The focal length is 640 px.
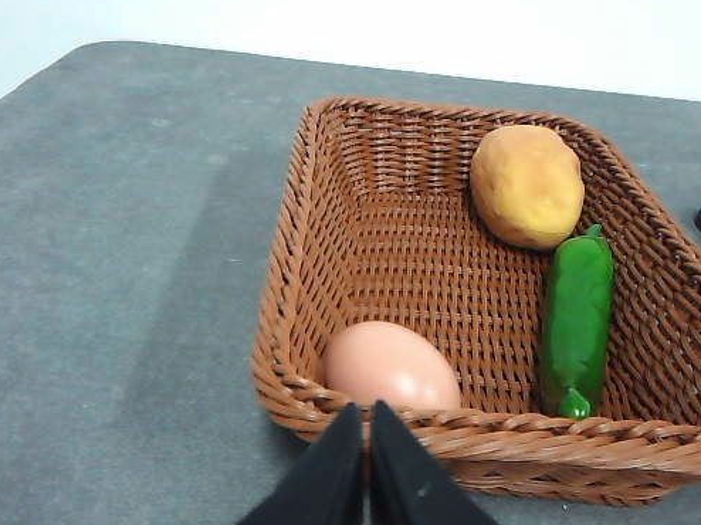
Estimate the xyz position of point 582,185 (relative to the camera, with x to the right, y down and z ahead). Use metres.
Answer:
(0.133, -0.044, 0.368)

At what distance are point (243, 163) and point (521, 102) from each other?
32.3 centimetres

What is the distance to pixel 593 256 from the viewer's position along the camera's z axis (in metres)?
0.32

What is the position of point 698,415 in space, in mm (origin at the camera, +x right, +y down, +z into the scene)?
(136, 60, 250)

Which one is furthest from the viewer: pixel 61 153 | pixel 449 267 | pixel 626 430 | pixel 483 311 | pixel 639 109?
pixel 639 109

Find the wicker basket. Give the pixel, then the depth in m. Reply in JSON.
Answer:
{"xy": [329, 223], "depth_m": 0.339}

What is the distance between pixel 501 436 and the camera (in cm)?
19.6

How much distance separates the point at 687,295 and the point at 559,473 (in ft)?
0.35

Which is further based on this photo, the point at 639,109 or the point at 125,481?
the point at 639,109

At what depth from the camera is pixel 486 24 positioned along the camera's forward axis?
0.68 m

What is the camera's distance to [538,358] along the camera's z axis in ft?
1.00

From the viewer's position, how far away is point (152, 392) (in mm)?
279

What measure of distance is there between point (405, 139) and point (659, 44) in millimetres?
414

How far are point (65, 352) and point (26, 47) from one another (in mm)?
534

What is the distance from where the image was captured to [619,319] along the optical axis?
0.31m

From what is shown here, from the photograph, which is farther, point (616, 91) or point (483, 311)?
point (616, 91)

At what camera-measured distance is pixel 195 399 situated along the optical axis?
0.28 m

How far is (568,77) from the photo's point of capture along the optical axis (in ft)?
2.32
